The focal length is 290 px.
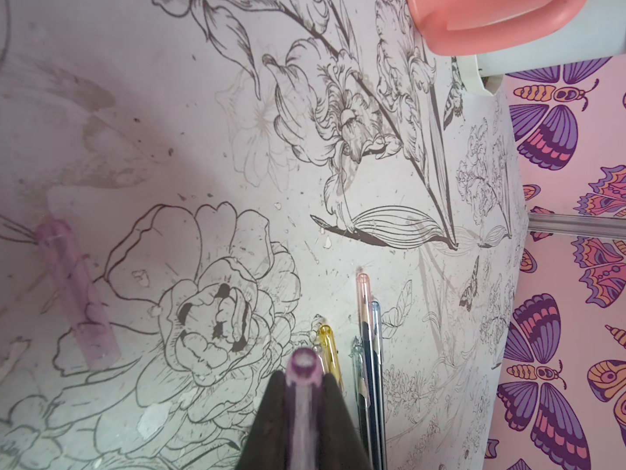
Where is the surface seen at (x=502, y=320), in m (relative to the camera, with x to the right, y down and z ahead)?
(0.395, 0.166, 0.634)

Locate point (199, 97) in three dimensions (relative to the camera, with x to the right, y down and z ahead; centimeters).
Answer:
(-4.7, -5.3, 11.8)

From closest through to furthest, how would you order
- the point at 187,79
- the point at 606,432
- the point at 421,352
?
the point at 187,79, the point at 421,352, the point at 606,432

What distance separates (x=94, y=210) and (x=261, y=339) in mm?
97

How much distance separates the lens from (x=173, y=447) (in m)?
0.128

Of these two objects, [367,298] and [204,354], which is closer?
[204,354]

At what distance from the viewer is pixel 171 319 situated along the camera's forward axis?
0.121 metres

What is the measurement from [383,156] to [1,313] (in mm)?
219

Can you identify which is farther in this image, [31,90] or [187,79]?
[187,79]

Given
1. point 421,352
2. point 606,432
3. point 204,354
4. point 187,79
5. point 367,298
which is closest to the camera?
point 187,79

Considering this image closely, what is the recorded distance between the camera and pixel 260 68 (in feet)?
0.451

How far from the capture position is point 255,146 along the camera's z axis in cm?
14.1

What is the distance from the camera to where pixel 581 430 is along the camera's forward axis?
60.6 centimetres

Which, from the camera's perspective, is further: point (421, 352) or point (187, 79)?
point (421, 352)

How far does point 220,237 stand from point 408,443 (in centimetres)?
31.5

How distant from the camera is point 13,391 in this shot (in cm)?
8.8

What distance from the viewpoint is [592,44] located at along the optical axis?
26.4cm

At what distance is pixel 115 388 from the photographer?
10.9 cm

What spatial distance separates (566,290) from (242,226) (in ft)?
2.783

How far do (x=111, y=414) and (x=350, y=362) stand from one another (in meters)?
0.156

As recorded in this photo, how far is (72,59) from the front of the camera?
0.088m

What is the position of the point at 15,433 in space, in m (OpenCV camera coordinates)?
(-0.091, 0.057, 0.090)
